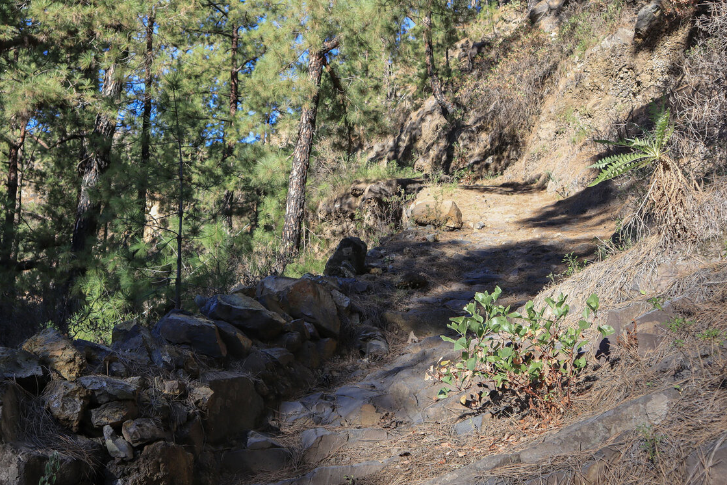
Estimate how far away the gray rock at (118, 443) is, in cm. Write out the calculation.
Edge pixels: (103, 430), (133, 457)
Actual size: about 24.0 cm
Size in pixels = sqrt((133 - 103)^2 + (457 - 430)^2) = 40 px
Focal length: about 540 px
Distance from the camera = focal length * actual size / size in pixels = 540 * 24.0 / 40 = 324.0 cm
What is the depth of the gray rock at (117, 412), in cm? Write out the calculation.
Edge pixels: (90, 417), (138, 411)
Actual size: about 28.9 cm
Size in pixels = sqrt((138 - 90)^2 + (417 - 411)^2) = 48 px
Distance from the camera = focal length * actual size / size in pixels = 540 * 28.9 / 48 = 325.1 cm
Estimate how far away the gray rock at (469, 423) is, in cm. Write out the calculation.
Edge pixels: (452, 429), (483, 421)
Actual size: about 21.7 cm
Size in pixels = sqrt((483 - 452)^2 + (429 - 421)^2) = 32 px
Distance from the camera = focal length * actual size / size in pixels = 540 * 21.7 / 32 = 366.2 cm
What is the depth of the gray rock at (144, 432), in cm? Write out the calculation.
Edge pixels: (124, 438), (163, 429)
Actual size: about 24.0 cm
Size in pixels = sqrt((163 - 124)^2 + (438 - 429)^2) = 40 px
Distance from the camera = focal length * actual size / size in pixels = 540 * 24.0 / 40 = 324.0 cm
